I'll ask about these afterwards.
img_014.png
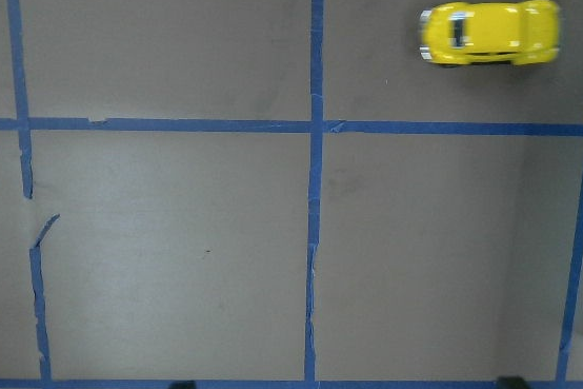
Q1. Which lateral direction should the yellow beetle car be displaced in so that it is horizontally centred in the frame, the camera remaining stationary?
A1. Left

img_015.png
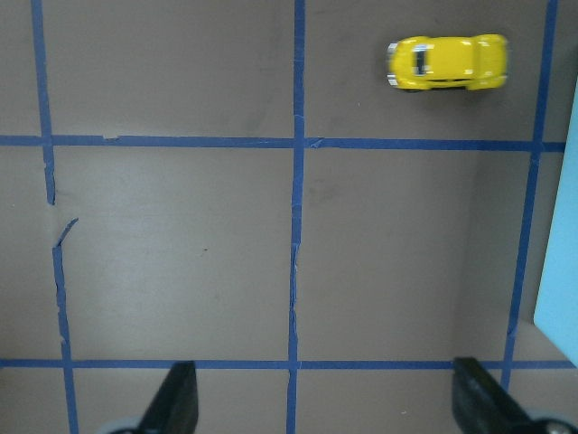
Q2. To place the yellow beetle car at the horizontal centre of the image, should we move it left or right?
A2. Left

